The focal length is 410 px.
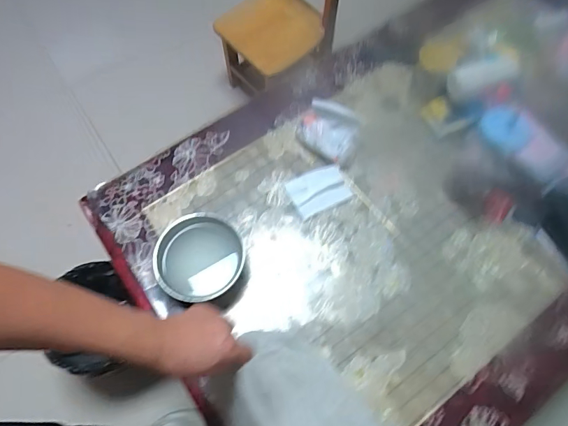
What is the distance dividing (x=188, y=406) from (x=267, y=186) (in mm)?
647

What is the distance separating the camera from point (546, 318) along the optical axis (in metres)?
0.74

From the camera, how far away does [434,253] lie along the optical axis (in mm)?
797

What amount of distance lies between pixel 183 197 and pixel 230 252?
18.2cm

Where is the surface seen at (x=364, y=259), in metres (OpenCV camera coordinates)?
(0.153, 0.088, 0.783)

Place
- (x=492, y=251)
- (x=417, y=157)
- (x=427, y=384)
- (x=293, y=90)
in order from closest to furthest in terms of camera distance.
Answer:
(x=427, y=384) < (x=492, y=251) < (x=417, y=157) < (x=293, y=90)

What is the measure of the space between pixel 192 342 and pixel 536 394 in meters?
0.60

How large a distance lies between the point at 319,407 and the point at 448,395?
0.22m

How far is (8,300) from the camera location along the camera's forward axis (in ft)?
1.07

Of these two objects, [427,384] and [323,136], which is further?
[323,136]

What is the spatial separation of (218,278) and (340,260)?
0.23m

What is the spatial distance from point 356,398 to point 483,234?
15.73 inches

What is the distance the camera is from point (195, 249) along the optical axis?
730mm

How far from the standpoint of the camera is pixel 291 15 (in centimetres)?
139.9

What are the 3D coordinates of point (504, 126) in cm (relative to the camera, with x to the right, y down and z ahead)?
(36.1, -14.3, 67.4)

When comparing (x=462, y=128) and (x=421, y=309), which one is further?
(x=462, y=128)

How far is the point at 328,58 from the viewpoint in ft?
3.38

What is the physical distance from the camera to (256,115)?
2.990 feet

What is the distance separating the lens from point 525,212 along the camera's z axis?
802mm

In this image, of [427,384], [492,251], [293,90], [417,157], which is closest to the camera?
[427,384]

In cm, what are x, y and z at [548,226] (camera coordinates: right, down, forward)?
(50.9, 2.6, 79.0)

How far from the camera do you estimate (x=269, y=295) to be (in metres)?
0.75

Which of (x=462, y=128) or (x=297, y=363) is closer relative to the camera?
(x=297, y=363)
